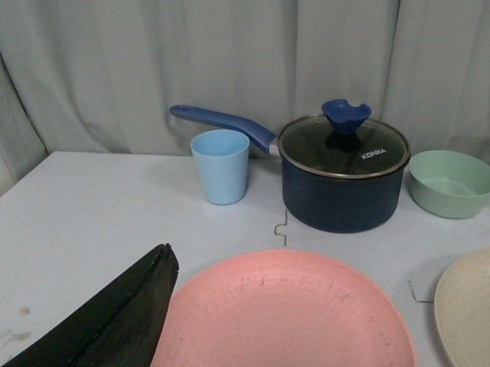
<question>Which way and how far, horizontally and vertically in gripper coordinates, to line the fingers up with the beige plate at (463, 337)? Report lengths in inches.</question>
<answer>In the gripper frame, pointing the fingers straight at the beige plate at (463, 337) calls for a shift of 6 in to the right and 10 in down.</answer>
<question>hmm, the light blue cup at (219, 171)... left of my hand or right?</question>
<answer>The light blue cup at (219, 171) is positioned to the gripper's left.</answer>
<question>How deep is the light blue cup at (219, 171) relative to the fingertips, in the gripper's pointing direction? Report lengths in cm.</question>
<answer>The forward offset of the light blue cup at (219, 171) from the gripper's fingertips along the gripper's pointing direction is 36 cm.</answer>
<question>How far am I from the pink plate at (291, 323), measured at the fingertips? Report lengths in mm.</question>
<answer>The straight-line distance between the gripper tips and the pink plate at (291, 323) is 310 mm.</answer>
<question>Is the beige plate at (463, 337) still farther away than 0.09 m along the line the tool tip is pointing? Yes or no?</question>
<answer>yes</answer>
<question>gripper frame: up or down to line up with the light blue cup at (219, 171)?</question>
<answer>For pointing at the light blue cup at (219, 171), the required vertical shift in gripper coordinates is down.</answer>
